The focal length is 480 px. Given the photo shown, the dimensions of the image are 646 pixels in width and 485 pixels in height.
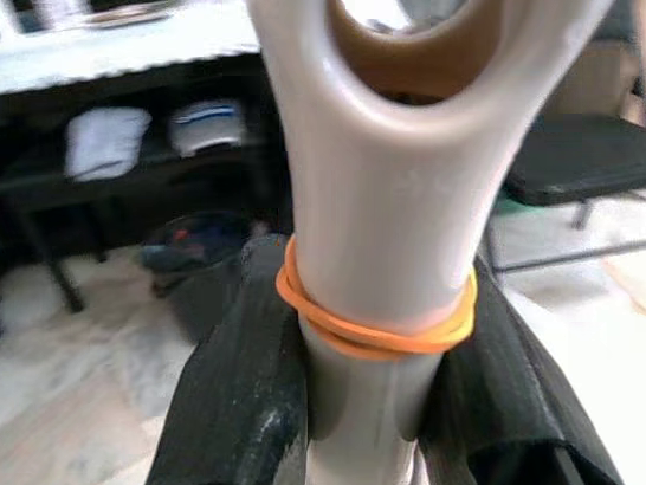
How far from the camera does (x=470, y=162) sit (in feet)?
0.21

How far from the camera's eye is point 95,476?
0.96 meters

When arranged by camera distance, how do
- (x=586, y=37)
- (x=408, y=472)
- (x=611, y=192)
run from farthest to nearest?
(x=611, y=192) → (x=408, y=472) → (x=586, y=37)

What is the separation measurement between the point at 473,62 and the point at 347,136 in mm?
24

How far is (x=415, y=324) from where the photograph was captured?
60 millimetres

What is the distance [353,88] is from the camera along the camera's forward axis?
2.39 inches

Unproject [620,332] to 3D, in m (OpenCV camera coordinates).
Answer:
(0.667, 0.203, 1.090)

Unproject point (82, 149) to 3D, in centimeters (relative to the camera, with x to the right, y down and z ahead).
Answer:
(-54.6, -21.1, 108.5)

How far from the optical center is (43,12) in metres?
1.11

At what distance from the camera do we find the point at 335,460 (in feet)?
0.26

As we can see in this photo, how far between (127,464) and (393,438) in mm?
1063

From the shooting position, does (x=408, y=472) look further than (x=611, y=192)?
No

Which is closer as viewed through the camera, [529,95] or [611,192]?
[529,95]

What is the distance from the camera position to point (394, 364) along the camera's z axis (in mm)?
62

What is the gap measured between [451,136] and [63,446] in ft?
3.91

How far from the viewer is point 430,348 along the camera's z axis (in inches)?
2.40

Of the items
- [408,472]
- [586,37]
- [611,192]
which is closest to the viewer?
[586,37]

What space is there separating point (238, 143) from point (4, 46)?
552 millimetres

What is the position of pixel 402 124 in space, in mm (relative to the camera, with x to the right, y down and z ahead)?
(10, -15, 60)

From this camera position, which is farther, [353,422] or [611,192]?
[611,192]

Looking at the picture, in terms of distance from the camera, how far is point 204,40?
3.467 feet

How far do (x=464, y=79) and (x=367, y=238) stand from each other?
0.03 meters

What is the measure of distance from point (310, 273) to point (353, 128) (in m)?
0.02
